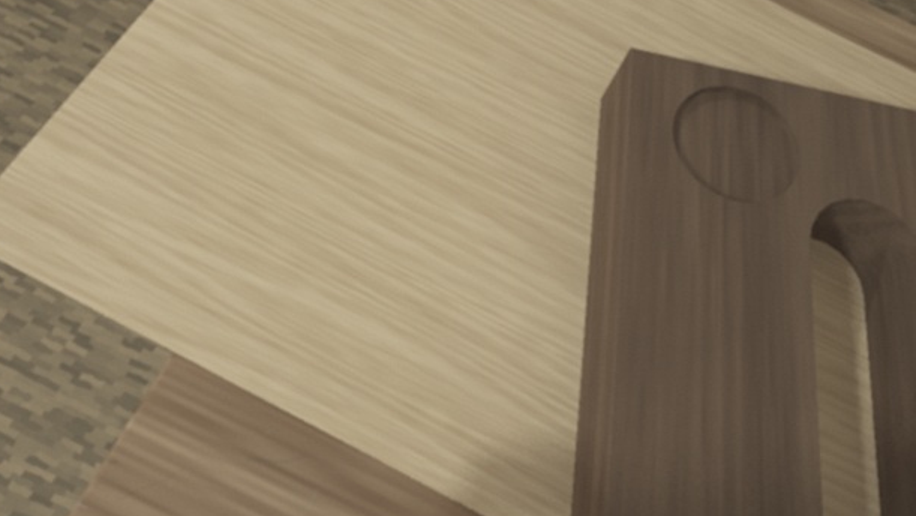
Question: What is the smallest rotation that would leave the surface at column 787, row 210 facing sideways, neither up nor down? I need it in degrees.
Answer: ~90 deg

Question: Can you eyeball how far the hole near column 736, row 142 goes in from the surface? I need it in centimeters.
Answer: ~0.3 cm

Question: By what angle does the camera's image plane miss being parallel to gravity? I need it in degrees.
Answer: ~64 deg

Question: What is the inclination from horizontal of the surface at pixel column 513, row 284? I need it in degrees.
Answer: ~0 deg

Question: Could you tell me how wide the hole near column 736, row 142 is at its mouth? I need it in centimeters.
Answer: ~4.1 cm

